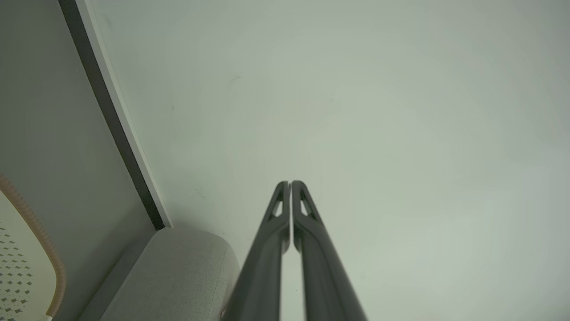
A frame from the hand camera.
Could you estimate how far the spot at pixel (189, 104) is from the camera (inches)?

22.2

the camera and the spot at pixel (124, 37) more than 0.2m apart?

yes

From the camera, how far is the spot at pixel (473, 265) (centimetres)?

90.8

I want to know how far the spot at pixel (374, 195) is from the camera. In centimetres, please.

71.2

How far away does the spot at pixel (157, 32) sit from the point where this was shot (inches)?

18.7

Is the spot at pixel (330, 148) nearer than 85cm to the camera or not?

yes

